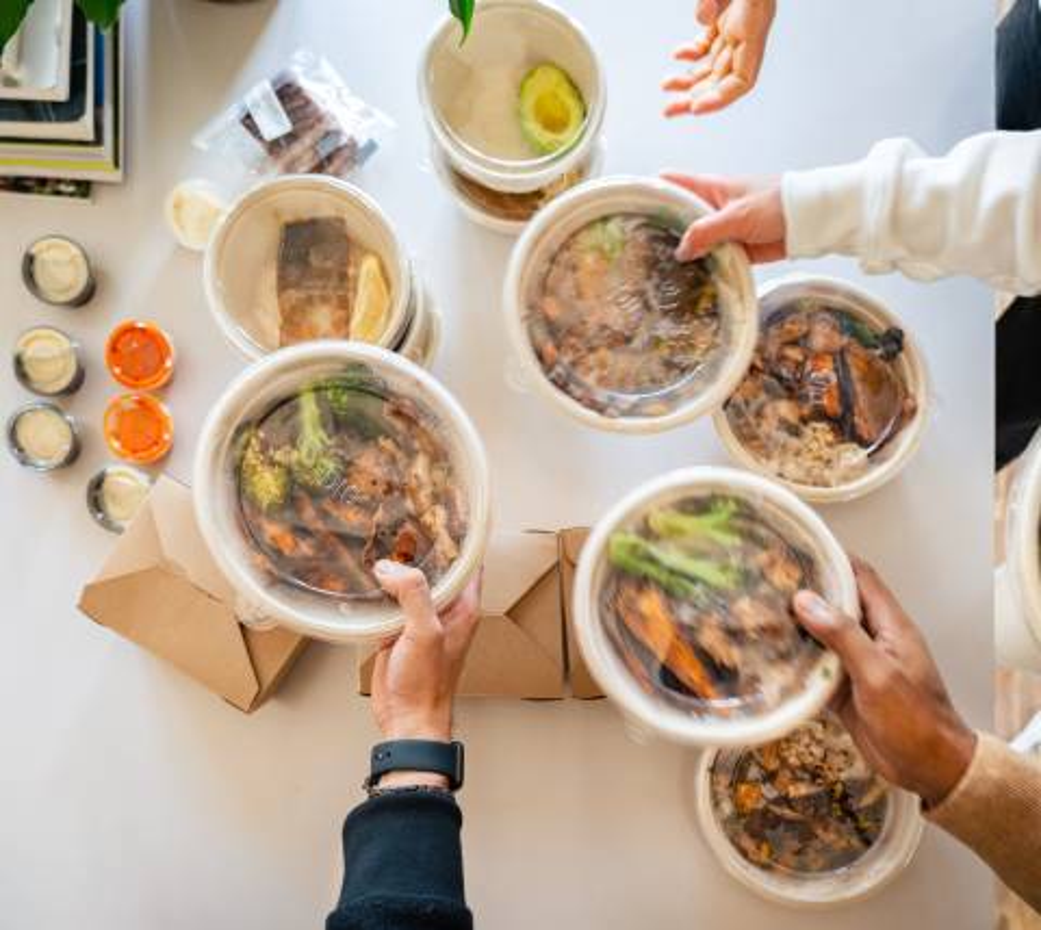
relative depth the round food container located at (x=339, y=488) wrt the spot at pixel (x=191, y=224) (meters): -0.158
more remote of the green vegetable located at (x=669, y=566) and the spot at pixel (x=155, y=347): spot at pixel (x=155, y=347)
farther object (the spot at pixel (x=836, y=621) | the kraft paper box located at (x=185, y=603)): kraft paper box located at (x=185, y=603)
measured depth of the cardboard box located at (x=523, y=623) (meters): 1.091
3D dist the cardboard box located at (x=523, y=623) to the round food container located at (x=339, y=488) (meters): 0.180
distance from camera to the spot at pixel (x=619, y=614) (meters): 0.994
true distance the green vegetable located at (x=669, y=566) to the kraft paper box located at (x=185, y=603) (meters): 0.351
